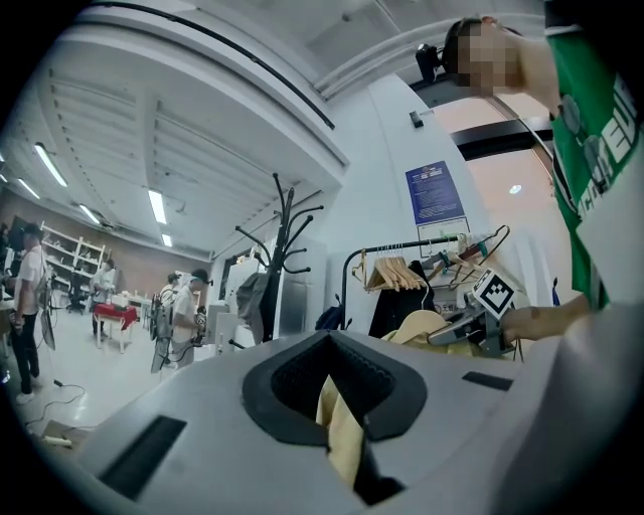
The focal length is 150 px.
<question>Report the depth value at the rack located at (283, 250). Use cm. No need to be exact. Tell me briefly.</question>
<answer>The rack located at (283, 250) appears at a camera distance of 59 cm.</answer>
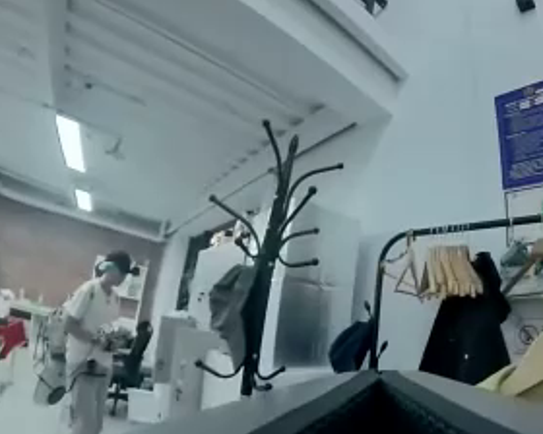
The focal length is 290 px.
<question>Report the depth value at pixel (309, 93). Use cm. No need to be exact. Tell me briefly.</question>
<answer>Pixel (309, 93) appears at a camera distance of 196 cm.</answer>
